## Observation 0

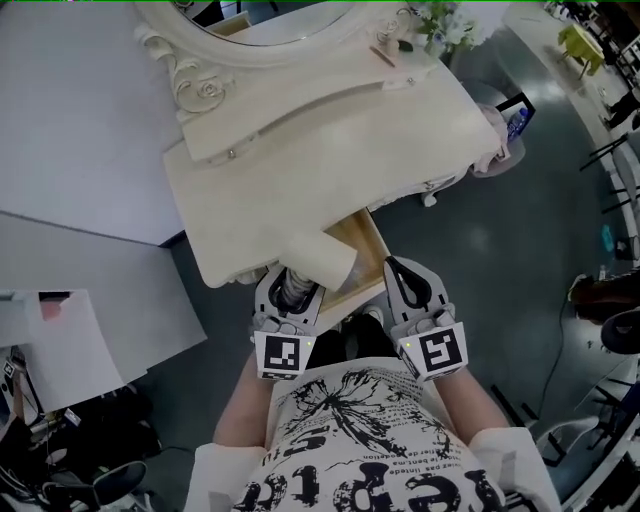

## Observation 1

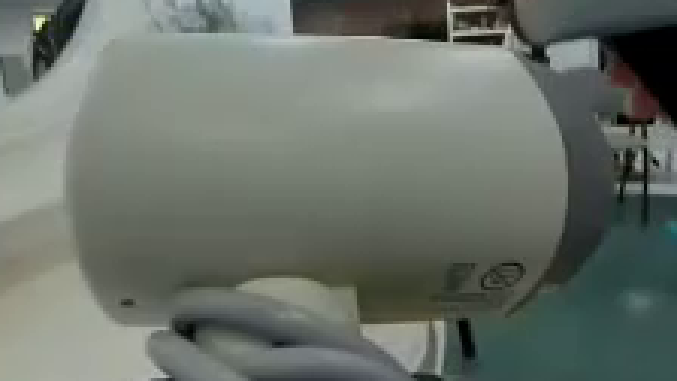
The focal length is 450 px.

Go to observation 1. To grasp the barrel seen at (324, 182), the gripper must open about 5.3 cm.
